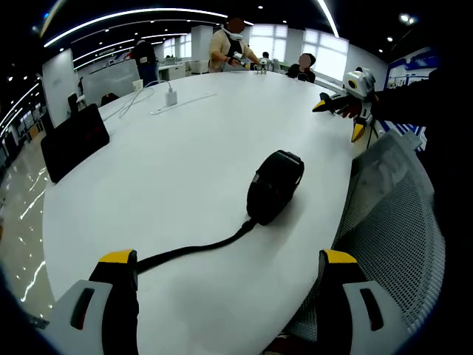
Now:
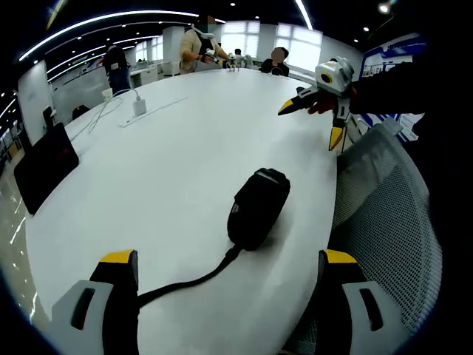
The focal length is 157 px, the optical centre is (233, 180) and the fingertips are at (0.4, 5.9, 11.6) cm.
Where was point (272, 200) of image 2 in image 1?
[288, 174]
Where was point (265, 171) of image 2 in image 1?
[284, 152]
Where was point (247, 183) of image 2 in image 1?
[268, 159]
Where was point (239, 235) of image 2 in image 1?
[255, 208]
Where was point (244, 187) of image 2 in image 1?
[265, 163]
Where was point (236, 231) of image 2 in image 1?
[253, 204]
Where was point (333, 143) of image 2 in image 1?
[355, 137]
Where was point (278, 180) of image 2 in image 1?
[294, 159]
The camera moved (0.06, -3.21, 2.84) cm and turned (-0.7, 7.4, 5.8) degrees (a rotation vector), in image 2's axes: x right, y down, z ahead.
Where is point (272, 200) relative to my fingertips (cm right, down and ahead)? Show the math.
In image 1: (288, 174)
Lens distortion: small
Without the rotation = (288, 174) rotated by (0.7, -7.4, -5.8) degrees = (265, 168)
Disparity in y = 168 − 200 = -32 px
Pixels from centre = 168 − 180 = -12 px
Depth = (focal length × move down − pixels from centre × move ahead) ÷ disparity = (157 × (-3.21) − (-12) × 2.84) ÷ (-32) = (-503.97 − (-34.08)) ÷ (-32) = -469.89 ÷ (-32) = 14.7 cm
Right of the camera ≈ 3.8 cm
Down from the camera ≈ 2.0 cm
From the fingertips = (right, down, depth) − fingertips = (3.8, 2.0, 14.7) − (0.4, 5.9, 11.6) = (3.4, -3.9, 3.1) cm
Is that point where the fingertips would close? no
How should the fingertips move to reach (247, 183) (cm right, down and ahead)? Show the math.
In image 1: (268, 159)
Lens distortion: small
Without the rotation = (268, 159) rotated by (0.7, -7.4, -5.8) degrees = (245, 155)
Disparity in y = 155 − 183 = -28 px
Pixels from centre = 155 − 180 = -25 px
Depth = (focal length × move down − pixels from centre × move ahead) ÷ disparity = (157 × (-3.21) − (-25) × 2.84) ÷ (-28) = (-503.97 − (-71)) ÷ (-28) = -432.97 ÷ (-28) = 15.5 cm
Right of the camera = (x − centre x) × depth ÷ focal length = (247 − 233) × 15.5 ÷ 157 = 1.4 cm
Down from the camera = (y − centre y) × depth ÷ focal length = (183 − 180) × 15.5 ÷ 157 = 0.3 cm
From the fingertips = (right, down, depth) − fingertips = (1.4, 0.3, 15.5) − (0.4, 5.9, 11.6) = (1.0, -5.6, 3.9) cm
Is that point where the fingertips would close? no
